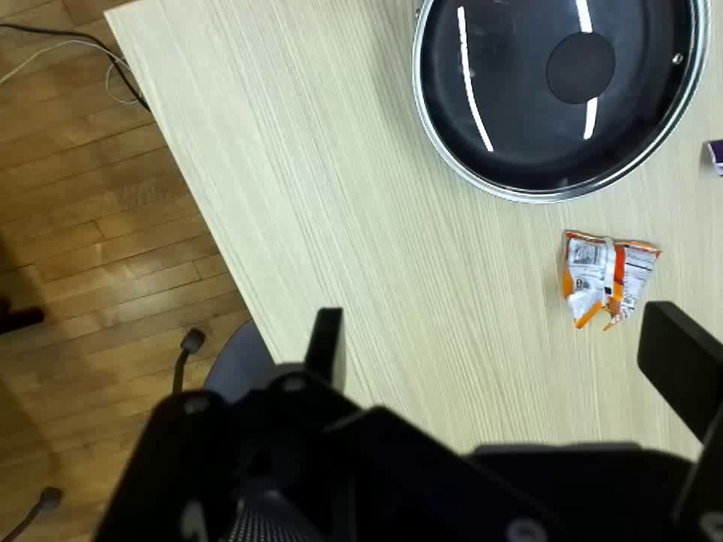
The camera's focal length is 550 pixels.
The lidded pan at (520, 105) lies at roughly 57.6 cm from the camera.
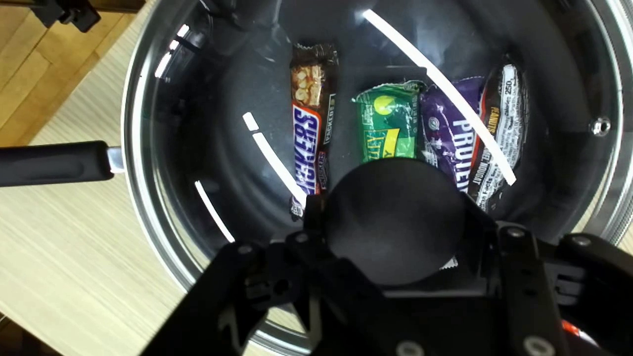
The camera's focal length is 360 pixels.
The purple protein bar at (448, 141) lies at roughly 24.5 cm from the camera.
